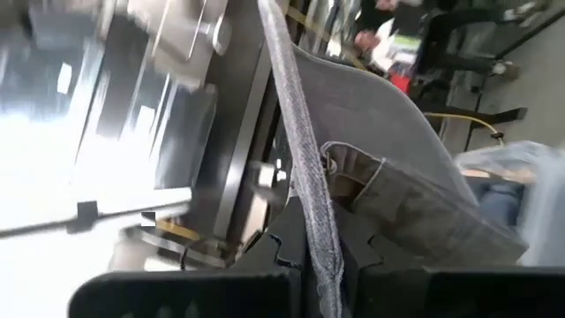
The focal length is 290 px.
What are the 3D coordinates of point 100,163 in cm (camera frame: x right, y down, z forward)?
(-143.6, 2.9, 218.8)

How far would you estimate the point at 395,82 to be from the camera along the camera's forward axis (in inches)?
84.75

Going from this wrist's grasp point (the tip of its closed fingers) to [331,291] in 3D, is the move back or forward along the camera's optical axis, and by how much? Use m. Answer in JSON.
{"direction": "back", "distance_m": 0.038}

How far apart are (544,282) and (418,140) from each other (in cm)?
14.2

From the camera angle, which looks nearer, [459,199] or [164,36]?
[459,199]

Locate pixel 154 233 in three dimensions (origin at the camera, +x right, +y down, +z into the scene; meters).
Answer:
(-1.496, 0.828, 3.216)

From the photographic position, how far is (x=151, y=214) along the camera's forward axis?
237.8cm

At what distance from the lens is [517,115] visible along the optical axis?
6.821 feet

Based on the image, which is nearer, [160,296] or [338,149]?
[160,296]

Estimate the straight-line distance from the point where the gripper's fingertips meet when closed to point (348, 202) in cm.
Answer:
4.5

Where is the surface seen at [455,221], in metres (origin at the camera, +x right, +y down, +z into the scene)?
(0.090, 0.032, 0.151)

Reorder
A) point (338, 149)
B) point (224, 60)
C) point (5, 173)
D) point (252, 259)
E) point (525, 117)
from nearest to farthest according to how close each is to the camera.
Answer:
point (252, 259) < point (338, 149) < point (5, 173) < point (525, 117) < point (224, 60)

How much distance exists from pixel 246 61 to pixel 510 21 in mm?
2687

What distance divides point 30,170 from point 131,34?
3.975 ft

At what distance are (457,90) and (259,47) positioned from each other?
2.360m

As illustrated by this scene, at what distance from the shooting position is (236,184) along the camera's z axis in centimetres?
379.2

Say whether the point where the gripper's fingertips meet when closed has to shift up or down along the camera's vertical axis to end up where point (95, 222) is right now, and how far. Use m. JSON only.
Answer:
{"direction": "down", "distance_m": 0.372}

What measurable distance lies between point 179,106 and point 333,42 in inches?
81.35

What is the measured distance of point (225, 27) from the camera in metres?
2.361

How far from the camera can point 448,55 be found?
256.9 centimetres

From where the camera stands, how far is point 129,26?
2.204 metres

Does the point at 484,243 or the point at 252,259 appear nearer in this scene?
the point at 252,259

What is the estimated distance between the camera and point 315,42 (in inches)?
144.91

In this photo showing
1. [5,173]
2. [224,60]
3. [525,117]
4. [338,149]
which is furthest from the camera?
[224,60]

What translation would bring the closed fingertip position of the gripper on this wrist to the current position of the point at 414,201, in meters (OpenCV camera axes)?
(0.057, 0.003, 0.041)

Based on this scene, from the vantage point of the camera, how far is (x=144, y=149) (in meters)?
2.655

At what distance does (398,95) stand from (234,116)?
11.954 ft
